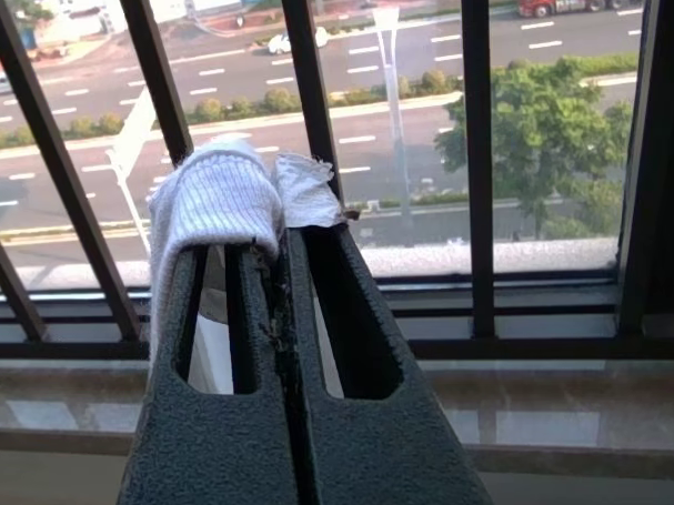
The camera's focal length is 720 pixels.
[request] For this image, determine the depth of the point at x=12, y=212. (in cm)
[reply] 80.4
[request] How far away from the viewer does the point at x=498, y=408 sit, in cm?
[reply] 77.8
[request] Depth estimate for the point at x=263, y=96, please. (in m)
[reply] 0.668
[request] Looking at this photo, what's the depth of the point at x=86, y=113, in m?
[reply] 0.697
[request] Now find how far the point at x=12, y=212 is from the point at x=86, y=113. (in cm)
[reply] 19.3
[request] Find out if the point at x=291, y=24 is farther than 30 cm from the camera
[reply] Yes
